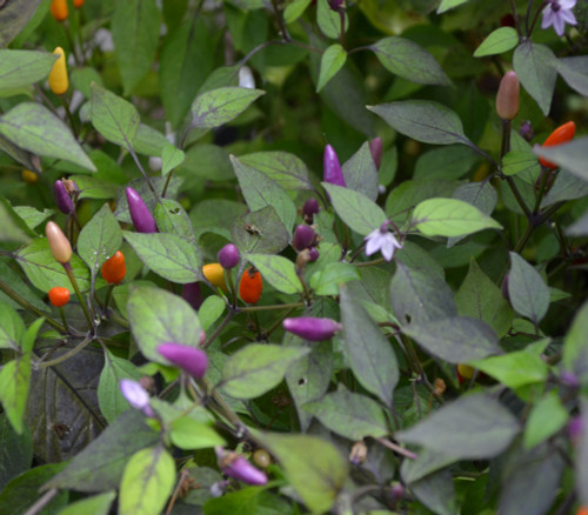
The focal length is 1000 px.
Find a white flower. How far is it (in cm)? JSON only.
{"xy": [382, 242], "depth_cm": 42.5}
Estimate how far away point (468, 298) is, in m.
0.46
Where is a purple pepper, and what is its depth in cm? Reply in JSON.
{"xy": [312, 327], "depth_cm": 40.8}
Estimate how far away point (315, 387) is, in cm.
41.4
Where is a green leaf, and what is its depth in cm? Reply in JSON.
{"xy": [367, 349], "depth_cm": 40.6}
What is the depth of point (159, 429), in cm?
39.2
